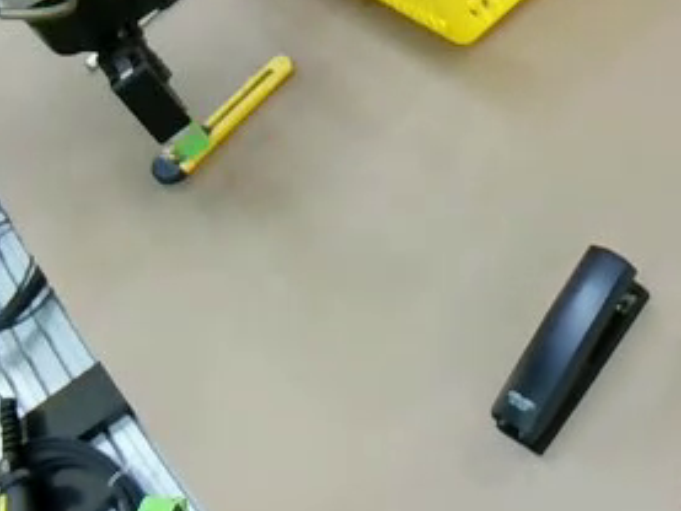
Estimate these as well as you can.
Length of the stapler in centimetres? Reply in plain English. 11.7 centimeters end to end.
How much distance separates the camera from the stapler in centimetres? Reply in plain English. About 48.0 centimeters.
